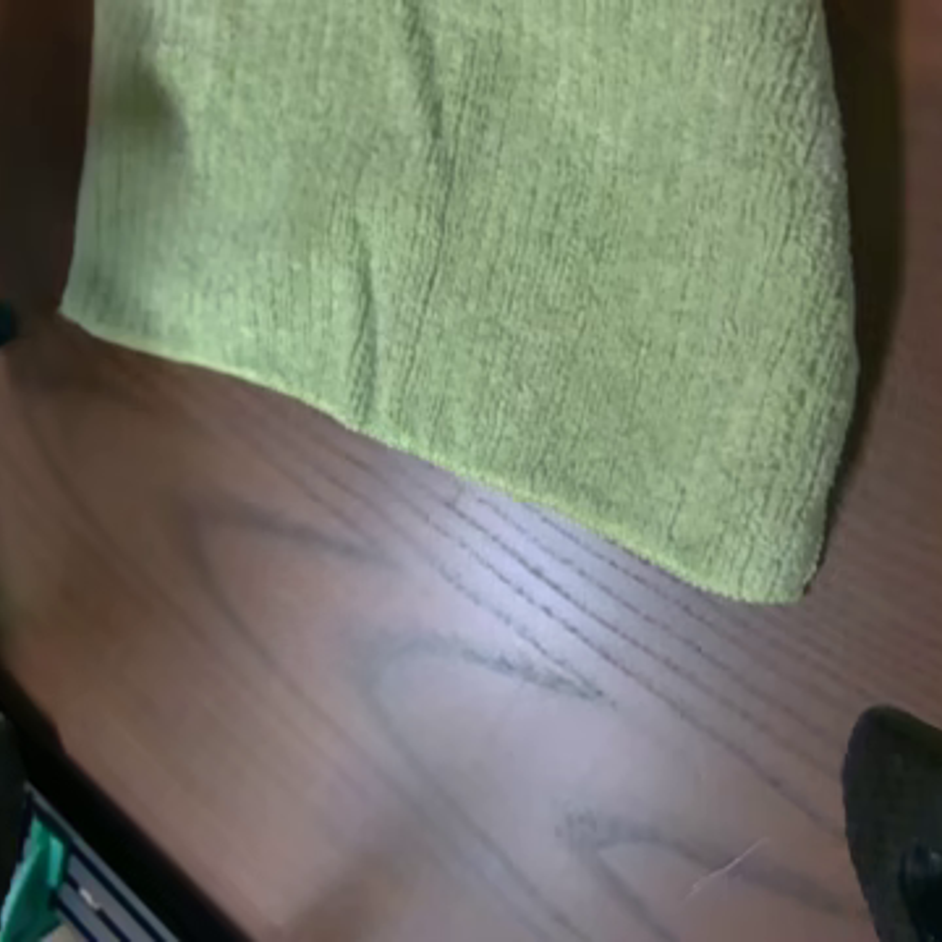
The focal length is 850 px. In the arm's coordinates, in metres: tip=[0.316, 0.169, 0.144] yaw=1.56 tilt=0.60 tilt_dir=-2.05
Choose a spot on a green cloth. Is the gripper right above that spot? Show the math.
Green cloth: pixel (467, 213)
Where the gripper would land: (720, 524)
Error right in the picture: about -0.080 m
Error up in the picture: about 0.082 m
Picture right, in the arm's axes = (cos(yaw), sin(yaw)) = (cos(1.56), sin(1.56)) = (0.011, 1.000)
Picture up, in the arm's axes = (-sin(yaw), cos(yaw)) = (-1.000, 0.011)
Move = error right * picture right + error up * picture up = -0.080 * (0.011, 1.000) + 0.082 * (-1.000, 0.011) = (-0.083, -0.079) m
Goal = tip + move = (0.316, 0.169) + (-0.083, -0.079) = (0.233, 0.090) m
Length of the move = sqrt((-0.083)^2 + (-0.079)^2) = 0.115 m
Lined up (within 0.02 m)? 0.115 >= 0.02, so no
